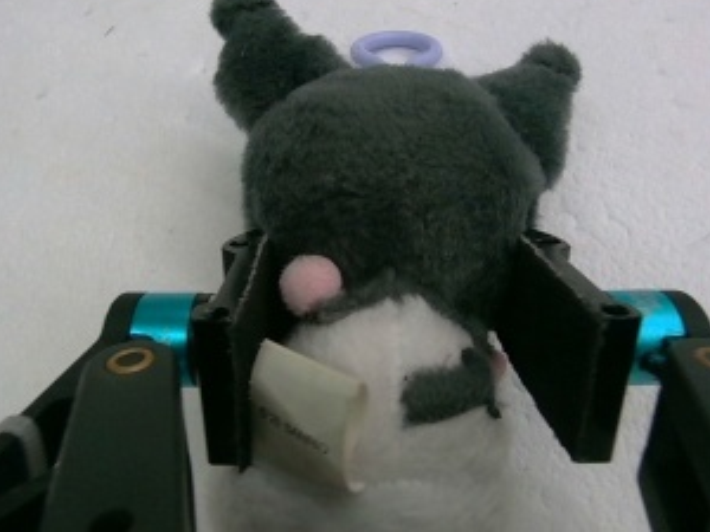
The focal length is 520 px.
required jaw opening for the paper tag near (308,400) - 0.7 in.
viewer distance to the plush toy near (403,159) - 3.2 in.
